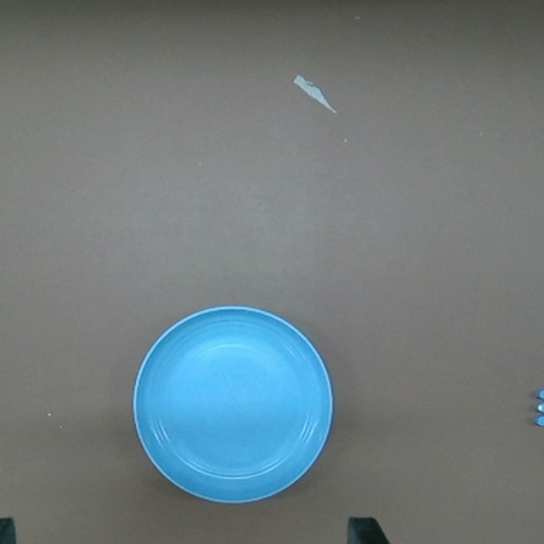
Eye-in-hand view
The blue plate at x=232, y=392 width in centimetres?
19.7

